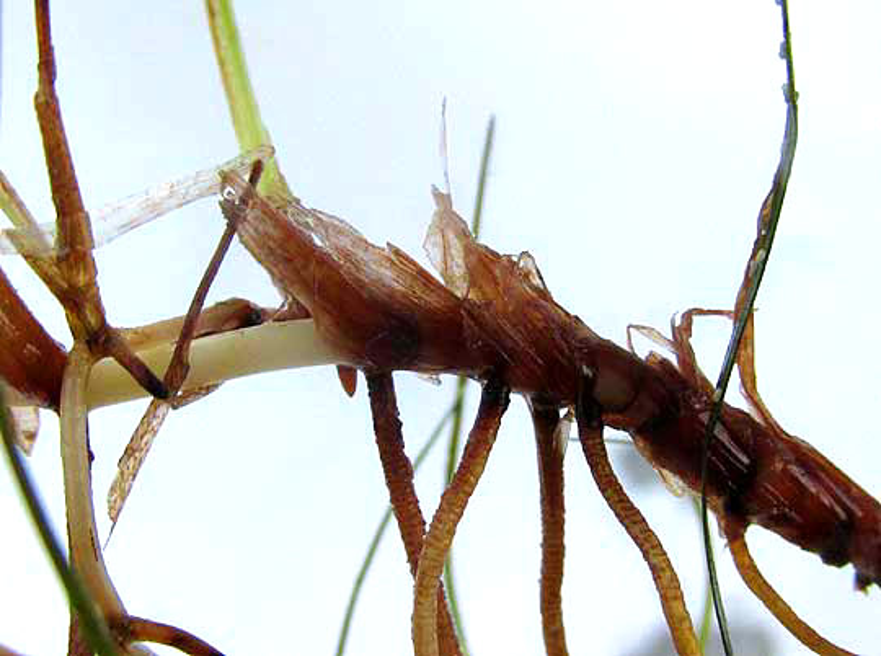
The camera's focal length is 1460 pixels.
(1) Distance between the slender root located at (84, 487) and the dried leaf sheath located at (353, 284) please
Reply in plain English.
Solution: Somewhere around 2.3 cm.
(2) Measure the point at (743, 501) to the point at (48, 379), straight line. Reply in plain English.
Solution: I'd say 5.3 cm.
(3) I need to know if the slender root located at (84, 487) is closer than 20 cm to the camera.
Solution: yes
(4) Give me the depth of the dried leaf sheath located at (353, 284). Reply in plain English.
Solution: 10.4 cm.
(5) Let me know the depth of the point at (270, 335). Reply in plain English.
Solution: It's roughly 10.8 cm from the lens.
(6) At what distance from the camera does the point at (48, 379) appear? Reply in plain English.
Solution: 10.3 cm, roughly.
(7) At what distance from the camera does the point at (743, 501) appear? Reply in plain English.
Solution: 11.4 cm from the camera.
